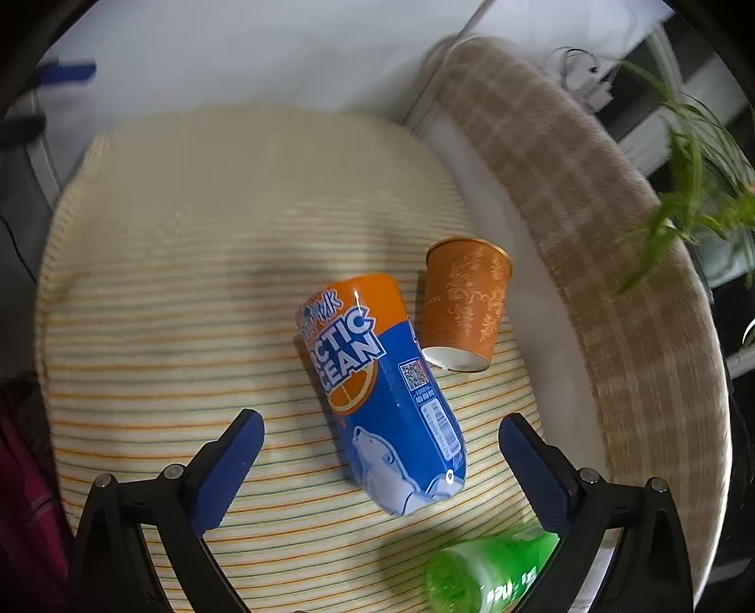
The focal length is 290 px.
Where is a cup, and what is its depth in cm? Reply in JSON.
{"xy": [465, 303], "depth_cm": 17.8}
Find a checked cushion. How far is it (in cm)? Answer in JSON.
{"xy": [589, 235], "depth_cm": 19.9}
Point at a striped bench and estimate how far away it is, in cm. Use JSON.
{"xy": [188, 292], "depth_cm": 15.3}
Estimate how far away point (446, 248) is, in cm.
20.0
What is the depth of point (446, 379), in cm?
20.9
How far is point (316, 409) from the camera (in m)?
0.164
